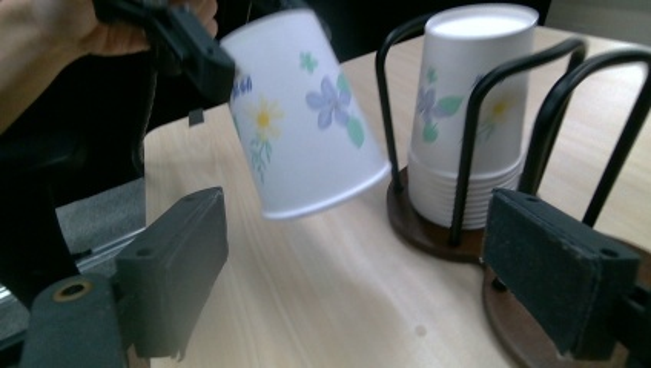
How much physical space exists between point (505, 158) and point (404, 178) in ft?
0.30

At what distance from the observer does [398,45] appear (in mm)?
542

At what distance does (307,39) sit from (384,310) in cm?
15.7

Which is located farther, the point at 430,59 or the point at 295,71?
the point at 430,59

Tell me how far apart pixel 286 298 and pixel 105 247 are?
4.318ft

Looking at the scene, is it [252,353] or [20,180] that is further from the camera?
[20,180]

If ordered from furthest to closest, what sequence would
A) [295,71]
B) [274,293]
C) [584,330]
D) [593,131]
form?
1. [593,131]
2. [274,293]
3. [295,71]
4. [584,330]

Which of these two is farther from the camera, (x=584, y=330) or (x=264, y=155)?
(x=264, y=155)

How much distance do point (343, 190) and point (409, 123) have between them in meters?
0.24

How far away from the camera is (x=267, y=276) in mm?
235

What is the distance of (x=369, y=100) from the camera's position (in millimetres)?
416

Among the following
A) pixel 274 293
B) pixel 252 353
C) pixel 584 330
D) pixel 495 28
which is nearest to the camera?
pixel 584 330

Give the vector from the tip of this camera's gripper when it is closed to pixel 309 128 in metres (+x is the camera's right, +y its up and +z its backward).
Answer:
(-0.015, 0.030, -0.029)

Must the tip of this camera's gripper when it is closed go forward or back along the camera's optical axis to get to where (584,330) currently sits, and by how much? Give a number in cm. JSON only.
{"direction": "back", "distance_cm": 5.0}

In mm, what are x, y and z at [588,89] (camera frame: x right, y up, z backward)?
(280, 100, -351)

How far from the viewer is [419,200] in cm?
23.2

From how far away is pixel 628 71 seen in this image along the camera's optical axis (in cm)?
36.4

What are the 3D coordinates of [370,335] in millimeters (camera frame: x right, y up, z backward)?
(26, -88, -192)

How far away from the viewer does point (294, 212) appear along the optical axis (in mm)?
146

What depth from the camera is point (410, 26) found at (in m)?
0.20

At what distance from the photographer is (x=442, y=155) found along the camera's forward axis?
0.20 meters

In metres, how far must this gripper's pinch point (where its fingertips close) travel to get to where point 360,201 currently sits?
0.17

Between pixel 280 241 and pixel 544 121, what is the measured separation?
0.628 ft

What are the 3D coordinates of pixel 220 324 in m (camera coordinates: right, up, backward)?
(-0.067, -0.090, -0.213)

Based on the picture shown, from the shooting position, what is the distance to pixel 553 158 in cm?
27.9

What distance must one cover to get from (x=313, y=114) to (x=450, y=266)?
14.2 cm

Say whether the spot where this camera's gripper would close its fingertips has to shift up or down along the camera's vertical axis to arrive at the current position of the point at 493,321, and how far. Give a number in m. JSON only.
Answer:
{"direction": "down", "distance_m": 0.067}
